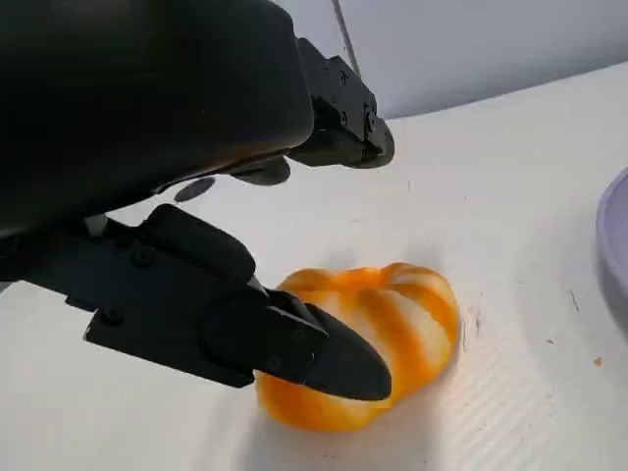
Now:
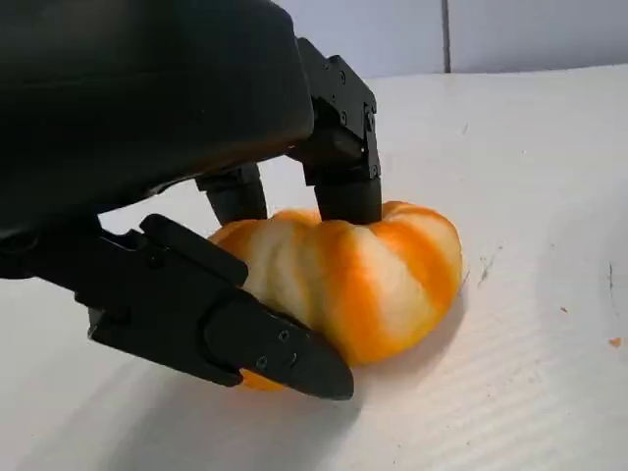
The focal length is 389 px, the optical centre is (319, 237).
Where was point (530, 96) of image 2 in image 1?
[458, 136]
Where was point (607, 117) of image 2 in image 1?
[526, 147]
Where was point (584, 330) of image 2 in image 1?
[571, 356]
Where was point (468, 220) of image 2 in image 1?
[447, 272]
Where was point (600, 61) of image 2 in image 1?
[503, 94]
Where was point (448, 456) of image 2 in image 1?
out of view
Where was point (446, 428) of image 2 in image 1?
out of view
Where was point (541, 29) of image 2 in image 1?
[450, 77]
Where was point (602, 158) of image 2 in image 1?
[535, 188]
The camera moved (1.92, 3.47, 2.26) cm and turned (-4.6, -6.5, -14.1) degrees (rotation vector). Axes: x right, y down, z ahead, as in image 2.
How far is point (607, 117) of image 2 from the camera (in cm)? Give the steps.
In image 1: (526, 147)
Lens distortion: small
Without the rotation = (526, 147) rotated by (4.6, 6.5, 14.1) degrees = (612, 170)
Disparity in y = 170 - 117 = 53 px
Pixels from centre = 170 - 237 = -67 px
Depth = (focal length × move down - pixels from centre × move ahead) / disparity = (389 × 3.47 - (-67) × 2.26) / 53 = (1349.83 - (-151.42)) / 53 = 1501.25 / 53 = 28.3 cm
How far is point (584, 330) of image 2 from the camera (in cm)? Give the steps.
In image 1: (571, 356)
Lens distortion: small
Without the rotation = (571, 356) rotated by (4.6, 6.5, 14.1) degrees = (594, 396)
Disparity in y = 396 - 330 = 66 px
Pixels from centre = 396 - 237 = 159 px
Depth = (focal length × move down - pixels from centre × move ahead) / disparity = (389 × 3.47 - 159 × 2.26) / 66 = (1349.83 - 359.34) / 66 = 990.49 / 66 = 15.0 cm
